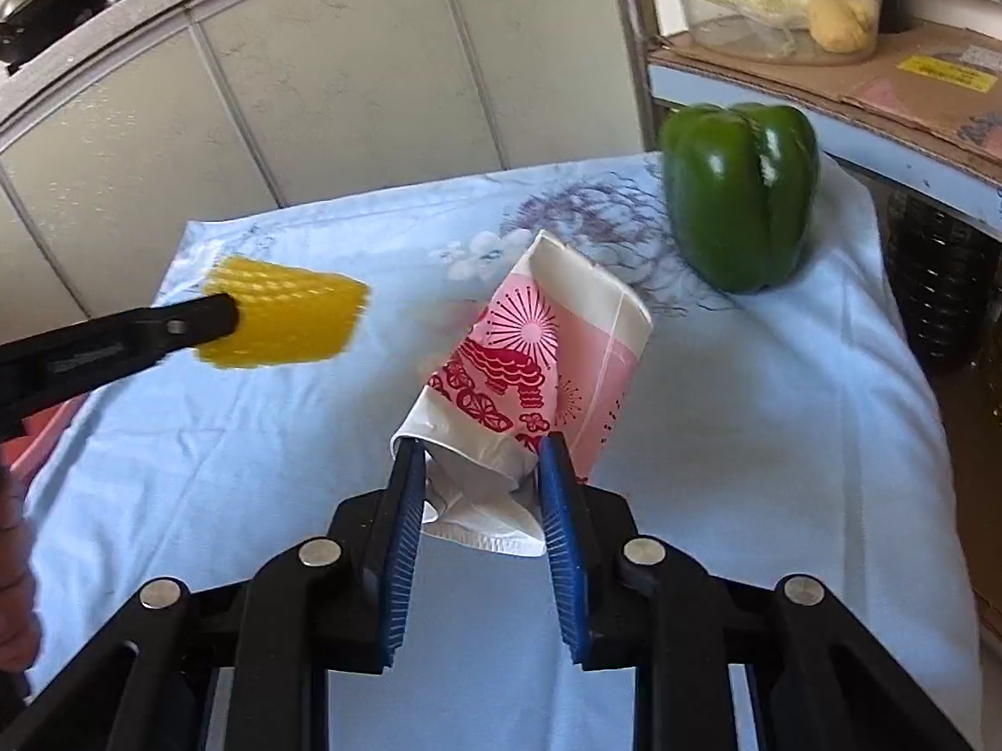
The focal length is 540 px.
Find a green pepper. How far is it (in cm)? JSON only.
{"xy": [741, 170], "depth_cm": 19.9}
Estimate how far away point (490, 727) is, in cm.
13.0
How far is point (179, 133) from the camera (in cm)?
69.5
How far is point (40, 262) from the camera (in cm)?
65.9
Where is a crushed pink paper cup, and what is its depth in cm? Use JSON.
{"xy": [557, 342], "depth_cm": 14.8}
